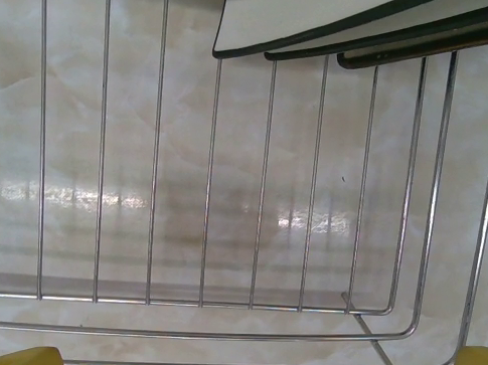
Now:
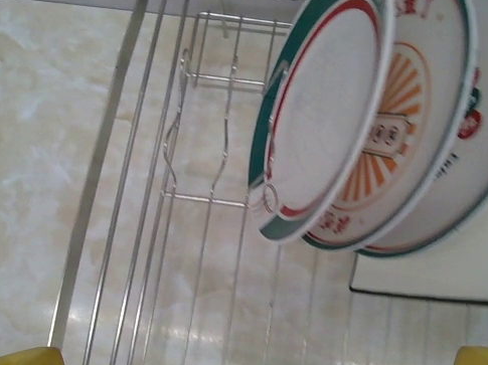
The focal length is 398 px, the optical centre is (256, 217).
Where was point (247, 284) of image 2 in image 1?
[76, 66]
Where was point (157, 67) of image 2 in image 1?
out of view
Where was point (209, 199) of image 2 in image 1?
out of view
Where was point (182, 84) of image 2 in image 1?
out of view
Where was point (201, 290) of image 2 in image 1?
[8, 77]
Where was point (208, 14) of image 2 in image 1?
out of view
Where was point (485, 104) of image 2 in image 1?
out of view
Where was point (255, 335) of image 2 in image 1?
[95, 138]
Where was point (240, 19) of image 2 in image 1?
out of view
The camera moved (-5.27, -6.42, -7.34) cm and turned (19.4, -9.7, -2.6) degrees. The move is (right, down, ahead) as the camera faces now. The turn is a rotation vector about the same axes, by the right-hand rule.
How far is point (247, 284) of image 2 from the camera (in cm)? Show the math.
In image 1: (76, 66)
Lens distortion: small
With the camera's turn undone = (76, 66) rotated by (-19.4, 9.7, 2.6) degrees = (164, 206)
Parallax in x = 164 - 247 = -83 px
Pixels from centre = 164 - 256 = -92 px
Depth = (focal length × move right - pixels from centre × move ahead) / parallax = (398 × (-5.27) - (-92) × (-7.34)) / (-83) = (-2097.46 - 675.28) / (-83) = -2772.74 / (-83) = 33.4 cm
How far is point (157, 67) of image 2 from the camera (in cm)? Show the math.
In image 1: out of view, so can't triangulate
Depth by eye ≈ 37.4 cm
